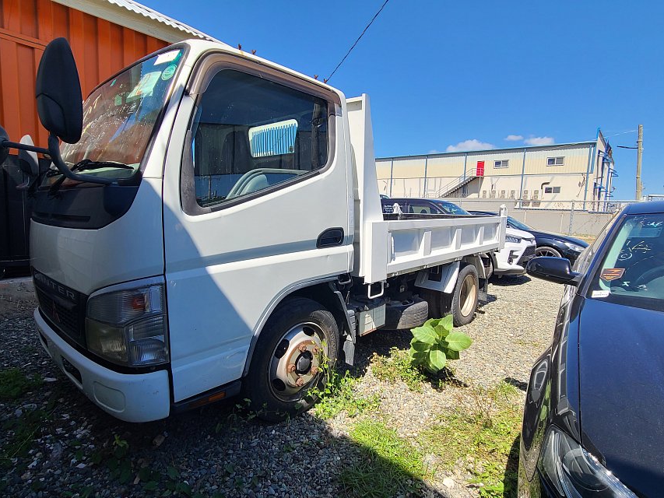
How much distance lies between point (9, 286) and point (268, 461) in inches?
164

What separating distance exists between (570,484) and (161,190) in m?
2.10

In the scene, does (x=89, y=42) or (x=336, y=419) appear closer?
(x=336, y=419)

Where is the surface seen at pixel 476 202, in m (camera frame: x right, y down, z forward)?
(10.08, -3.23, 24.92)

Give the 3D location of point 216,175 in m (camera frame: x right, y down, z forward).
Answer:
(-0.67, -0.43, 2.10)

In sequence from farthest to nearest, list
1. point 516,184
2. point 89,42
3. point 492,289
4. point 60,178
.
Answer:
point 516,184, point 492,289, point 89,42, point 60,178

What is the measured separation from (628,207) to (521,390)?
179cm

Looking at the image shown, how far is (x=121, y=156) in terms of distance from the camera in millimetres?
1984

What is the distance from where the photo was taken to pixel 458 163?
121 feet

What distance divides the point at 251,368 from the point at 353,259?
1143 millimetres

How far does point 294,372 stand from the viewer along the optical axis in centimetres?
255

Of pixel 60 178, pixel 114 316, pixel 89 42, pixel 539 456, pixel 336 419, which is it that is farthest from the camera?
pixel 89 42

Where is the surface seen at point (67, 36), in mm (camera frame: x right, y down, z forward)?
(-4054, -3264, 5540)

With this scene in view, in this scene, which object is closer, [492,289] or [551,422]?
[551,422]

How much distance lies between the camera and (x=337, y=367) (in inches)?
138

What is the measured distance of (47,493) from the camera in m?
1.94

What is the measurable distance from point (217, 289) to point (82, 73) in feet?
18.8

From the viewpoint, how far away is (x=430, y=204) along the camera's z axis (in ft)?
28.8

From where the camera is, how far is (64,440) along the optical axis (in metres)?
2.31

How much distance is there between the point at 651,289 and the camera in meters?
2.12

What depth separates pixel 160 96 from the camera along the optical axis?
1.99 meters

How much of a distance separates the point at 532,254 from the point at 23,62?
10091 millimetres
